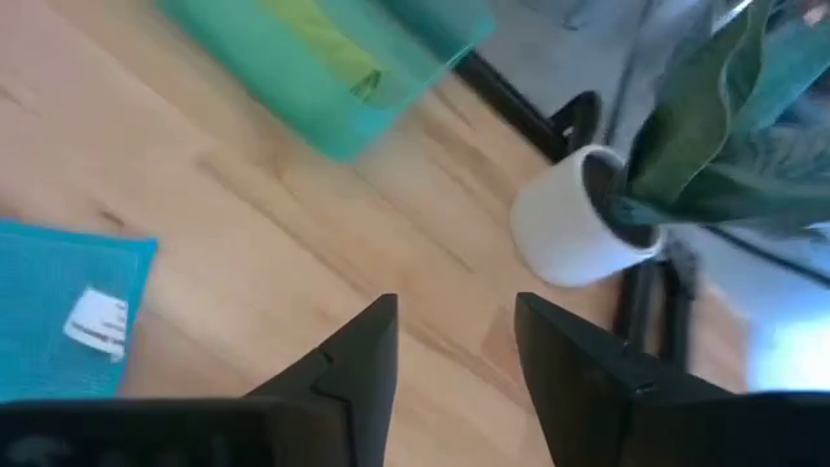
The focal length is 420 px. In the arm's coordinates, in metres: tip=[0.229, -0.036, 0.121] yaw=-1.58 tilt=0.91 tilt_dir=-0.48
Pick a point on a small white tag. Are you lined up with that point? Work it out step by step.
Small white tag: pixel (96, 322)
Spot straight below the gripper: (297, 366)
Gap right in the picture ~ -0.093 m
Gap up in the picture ~ 0.013 m
Picture right, in the arm's axes = (cos(yaw), sin(yaw)) = (cos(-1.58), sin(-1.58)) = (-0.009, -1.000)
Picture up, in the arm's axes = (-sin(yaw), cos(yaw)) = (1.000, -0.009)
Move = gap right * picture right + gap up * picture up = -0.093 * (-0.009, -1.000) + 0.013 * (1.000, -0.009) = (0.014, 0.093) m
New position = tip + move = (0.229, -0.036) + (0.014, 0.093) = (0.243, 0.057) m
Length of the move = sqrt(0.014**2 + 0.093**2) = 0.094 m
Lined up (within 0.02 m)? 0.094 >= 0.02, so no
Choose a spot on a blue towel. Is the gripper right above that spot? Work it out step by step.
Blue towel: pixel (59, 263)
Spot straight below the gripper: (297, 366)
Gap right in the picture ~ -0.114 m
Gap up in the picture ~ 0.039 m
Picture right, in the arm's axes = (cos(yaw), sin(yaw)) = (cos(-1.58), sin(-1.58)) = (-0.009, -1.000)
Picture up, in the arm's axes = (-sin(yaw), cos(yaw)) = (1.000, -0.009)
Move = gap right * picture right + gap up * picture up = -0.114 * (-0.009, -1.000) + 0.039 * (1.000, -0.009) = (0.040, 0.114) m
New position = tip + move = (0.229, -0.036) + (0.040, 0.114) = (0.269, 0.078) m
Length of the move = sqrt(0.040**2 + 0.114**2) = 0.121 m
Lined up (within 0.02 m)? 0.121 >= 0.02, so no
